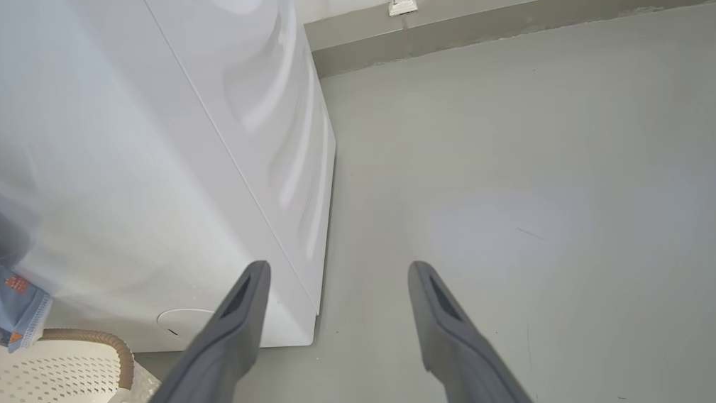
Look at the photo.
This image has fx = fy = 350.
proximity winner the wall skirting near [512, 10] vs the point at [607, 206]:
point at [607, 206]
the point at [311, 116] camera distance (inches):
20.0
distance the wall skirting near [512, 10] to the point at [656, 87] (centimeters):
34.2
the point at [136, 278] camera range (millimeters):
301
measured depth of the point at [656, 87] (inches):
23.6
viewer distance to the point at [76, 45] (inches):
6.0
